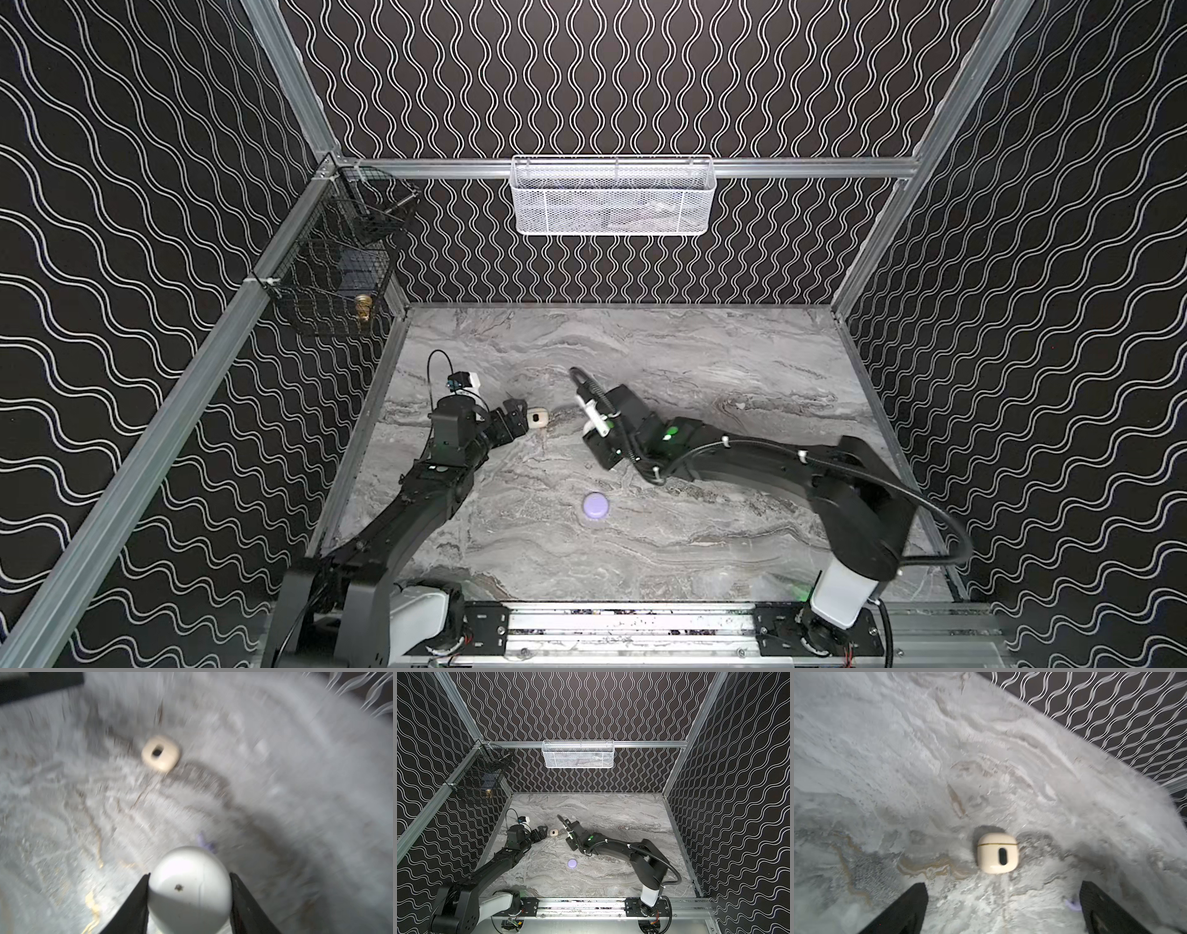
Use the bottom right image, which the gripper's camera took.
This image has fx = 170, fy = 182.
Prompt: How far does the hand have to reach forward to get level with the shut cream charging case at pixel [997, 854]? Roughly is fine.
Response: 9 cm.

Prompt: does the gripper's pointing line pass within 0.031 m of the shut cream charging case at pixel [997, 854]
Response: No.

